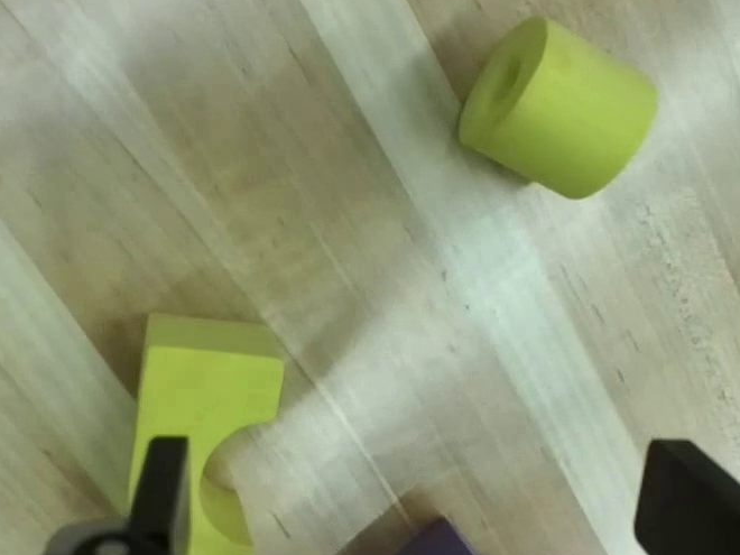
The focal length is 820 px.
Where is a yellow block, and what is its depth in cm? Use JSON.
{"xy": [557, 114], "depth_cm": 20.9}
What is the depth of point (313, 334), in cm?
25.7
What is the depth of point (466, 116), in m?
0.235
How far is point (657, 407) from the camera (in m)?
0.278
